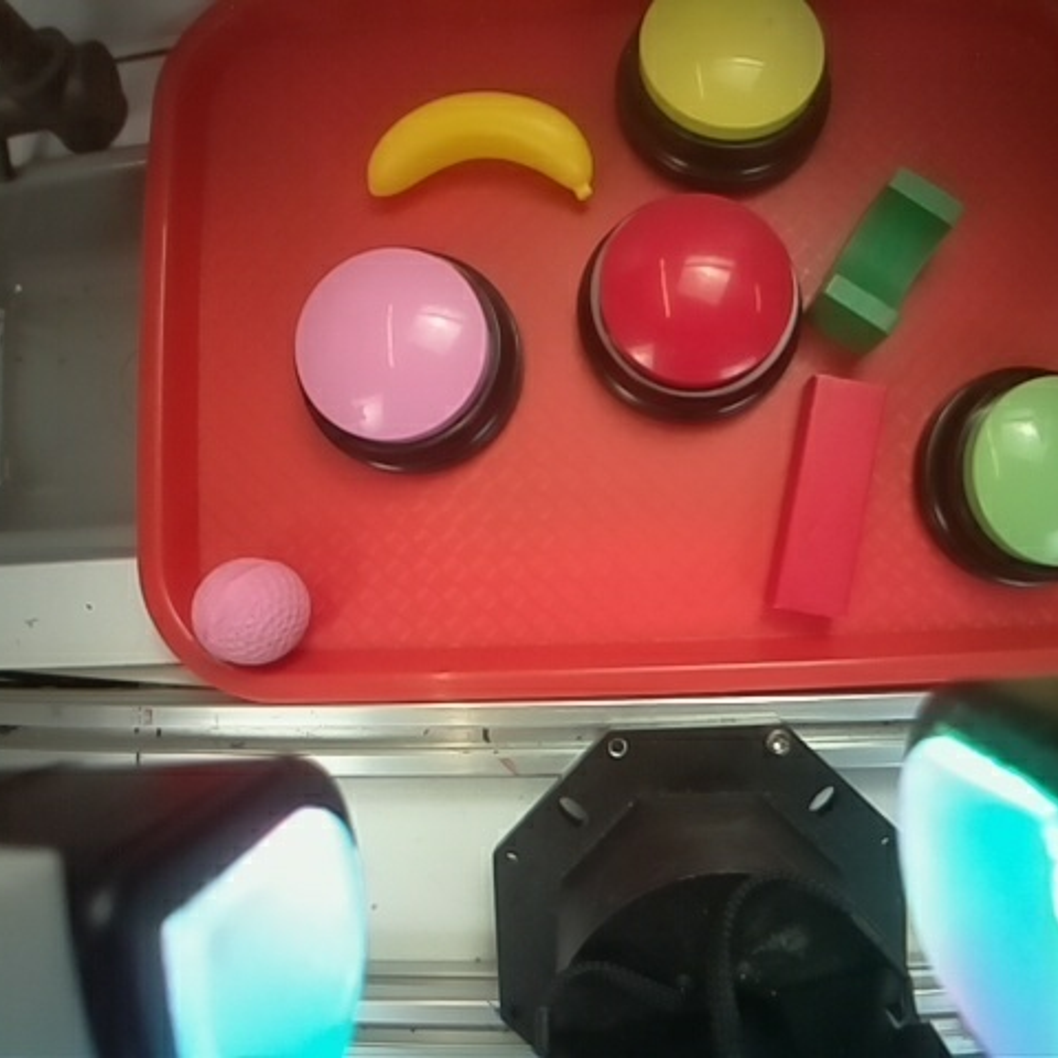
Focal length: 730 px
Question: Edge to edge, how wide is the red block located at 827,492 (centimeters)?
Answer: 3.2 centimeters

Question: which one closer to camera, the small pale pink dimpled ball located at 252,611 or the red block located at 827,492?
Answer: The small pale pink dimpled ball

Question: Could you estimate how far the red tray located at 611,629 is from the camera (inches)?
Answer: 11.7 inches

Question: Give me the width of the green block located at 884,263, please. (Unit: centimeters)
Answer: 3.2 centimeters

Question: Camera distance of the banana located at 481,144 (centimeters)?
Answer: 29.1 centimeters

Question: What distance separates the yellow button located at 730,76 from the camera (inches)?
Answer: 11.0 inches

